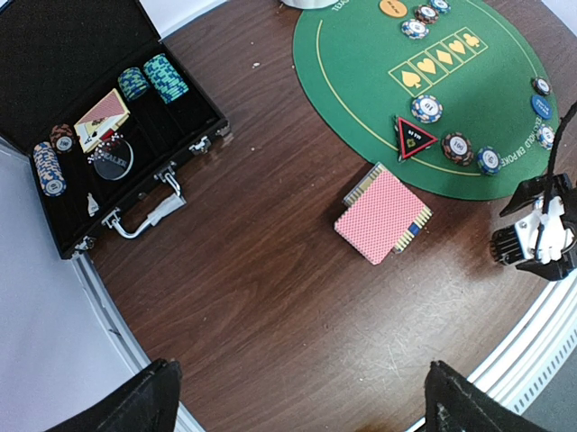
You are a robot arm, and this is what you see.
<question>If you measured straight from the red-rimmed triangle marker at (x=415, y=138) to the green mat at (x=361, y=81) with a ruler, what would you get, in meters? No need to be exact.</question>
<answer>0.11m</answer>
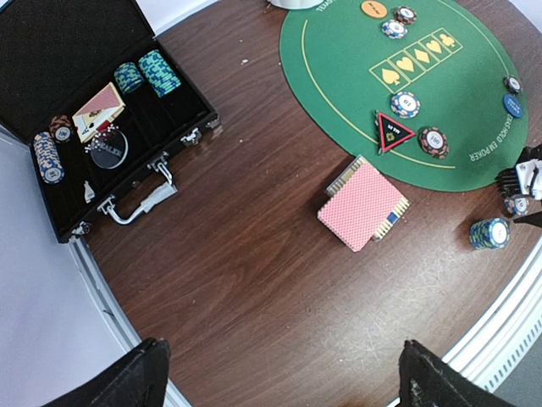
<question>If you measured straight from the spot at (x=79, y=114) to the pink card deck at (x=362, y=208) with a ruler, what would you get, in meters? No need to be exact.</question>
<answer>0.46m</answer>
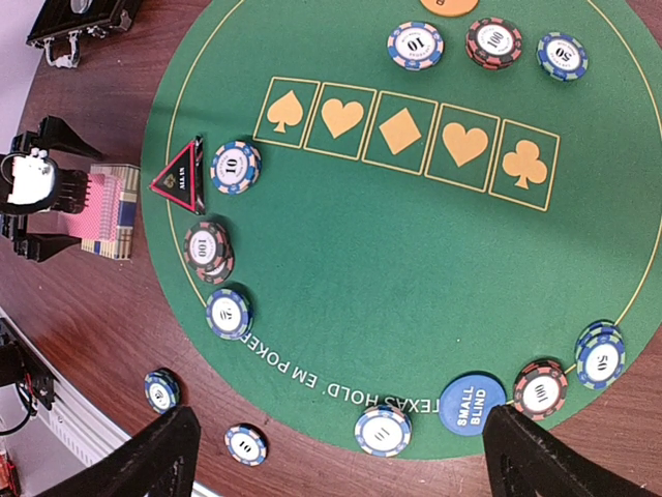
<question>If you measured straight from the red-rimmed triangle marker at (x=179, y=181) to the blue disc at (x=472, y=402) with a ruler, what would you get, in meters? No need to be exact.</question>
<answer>0.28m</answer>
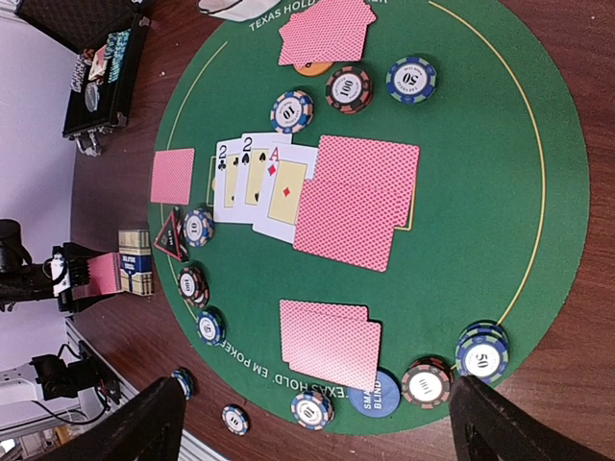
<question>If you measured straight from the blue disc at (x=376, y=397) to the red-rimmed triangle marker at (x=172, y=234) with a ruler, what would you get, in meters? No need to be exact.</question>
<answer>0.29m</answer>
